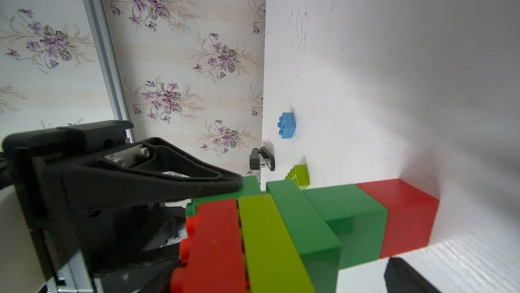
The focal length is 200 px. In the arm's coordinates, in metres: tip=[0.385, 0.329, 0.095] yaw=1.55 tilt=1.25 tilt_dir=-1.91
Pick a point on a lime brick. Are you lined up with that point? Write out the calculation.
Lime brick: pixel (265, 238)
Going straight down, the gripper lands at: (368, 249)
Offset right in the picture ≈ 0.003 m
Offset up in the picture ≈ 0.019 m
Picture right, in the arm's axes = (cos(yaw), sin(yaw)) = (cos(1.55), sin(1.55)) = (0.021, 1.000)
Picture up, in the arm's axes = (-sin(yaw), cos(yaw)) = (-1.000, 0.021)
Move = offset right * picture right + offset up * picture up = 0.003 * (0.021, 1.000) + 0.019 * (-1.000, 0.021) = (-0.019, 0.003) m
Goal = tip + move = (0.385, 0.329) + (-0.019, 0.003) = (0.366, 0.332) m
Distance to move = sqrt((-0.019)^2 + 0.003^2) = 0.019 m
Lined up (within 0.02 m)? 0.019 < 0.02, so yes
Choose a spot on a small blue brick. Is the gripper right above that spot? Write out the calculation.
Small blue brick: pixel (286, 124)
Going straight down, the gripper lands at: (368, 249)
Offset right in the picture ≈ -0.244 m
Offset up in the picture ≈ 0.057 m
Picture right, in the arm's axes = (cos(yaw), sin(yaw)) = (cos(1.55), sin(1.55)) = (0.021, 1.000)
Picture up, in the arm's axes = (-sin(yaw), cos(yaw)) = (-1.000, 0.021)
Move = offset right * picture right + offset up * picture up = -0.244 * (0.021, 1.000) + 0.057 * (-1.000, 0.021) = (-0.062, -0.243) m
Goal = tip + move = (0.385, 0.329) + (-0.062, -0.243) = (0.323, 0.086) m
Distance to move = sqrt((-0.062)^2 + (-0.243)^2) = 0.251 m
Lined up (within 0.02 m)? 0.251 >= 0.02, so no
